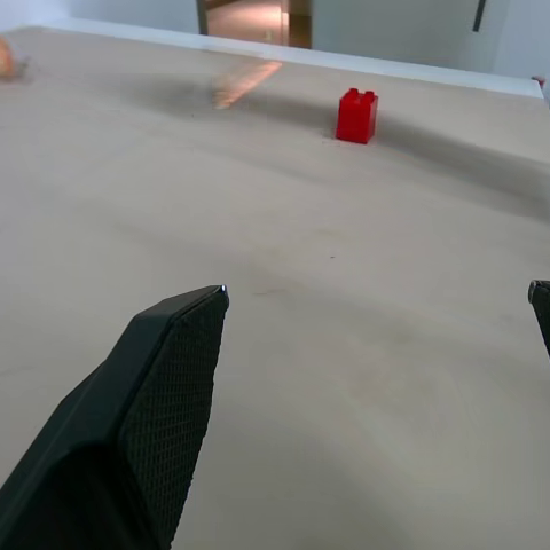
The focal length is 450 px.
Q1. Do you know how wide the red cube is? Report lengths in inches. Digits only.
A1. 1.4

Q2. Can you tell how far the red cube is from the camera? Report lengths in inches. Digits only.
A2. 16.5

